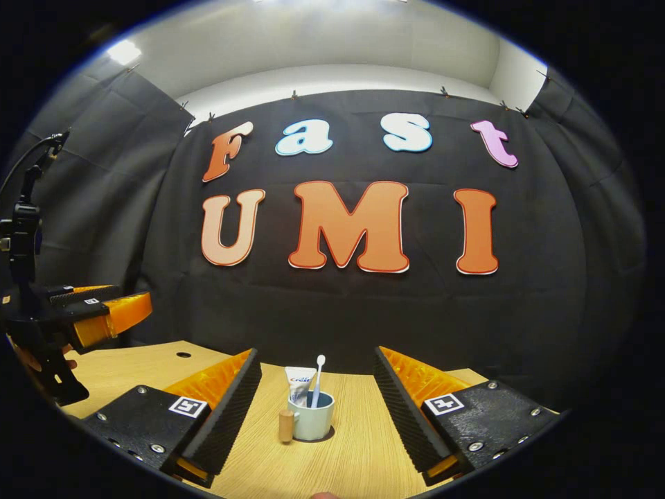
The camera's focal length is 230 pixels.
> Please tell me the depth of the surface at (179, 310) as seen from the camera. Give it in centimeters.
74.3 centimeters
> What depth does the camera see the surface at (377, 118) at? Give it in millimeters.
741 millimeters
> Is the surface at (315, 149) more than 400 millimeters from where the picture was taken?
yes
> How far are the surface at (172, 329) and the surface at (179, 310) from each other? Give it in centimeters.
10.4 centimeters
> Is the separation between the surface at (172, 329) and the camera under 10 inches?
no
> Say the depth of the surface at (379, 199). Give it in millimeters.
652 millimeters
